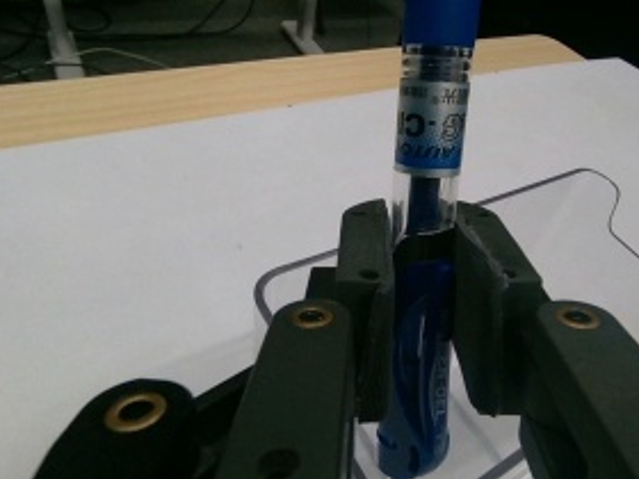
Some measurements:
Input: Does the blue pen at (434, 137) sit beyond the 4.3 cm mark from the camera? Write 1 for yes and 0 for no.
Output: 1
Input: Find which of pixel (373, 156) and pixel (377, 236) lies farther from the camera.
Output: pixel (373, 156)
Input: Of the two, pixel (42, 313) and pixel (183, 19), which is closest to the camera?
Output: pixel (42, 313)
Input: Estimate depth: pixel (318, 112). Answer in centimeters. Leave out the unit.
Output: 34.4
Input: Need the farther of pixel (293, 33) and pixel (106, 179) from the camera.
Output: pixel (293, 33)
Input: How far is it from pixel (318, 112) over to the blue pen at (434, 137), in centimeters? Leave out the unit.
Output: 25.9
